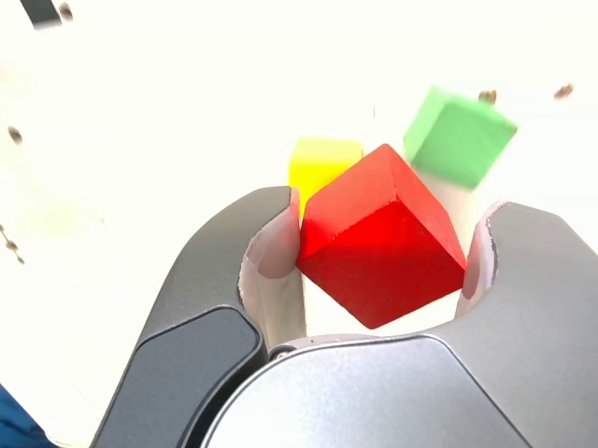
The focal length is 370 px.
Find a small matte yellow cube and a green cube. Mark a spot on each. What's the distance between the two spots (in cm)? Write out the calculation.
Small matte yellow cube: at (319, 159), depth ≈ 20.4 cm
Green cube: at (458, 135), depth ≈ 18.6 cm
Offset in the image plane ≈ 7.1 cm
Depth offset = 20.4 - 18.6 = 1.8 cm
Straight-line distance = √(offset in the image plane² + depth offset²) = √(7.1² + 1.8²) = 7.3 cm
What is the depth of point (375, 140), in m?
0.232
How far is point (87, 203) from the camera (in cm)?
28.9
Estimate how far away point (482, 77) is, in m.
0.205
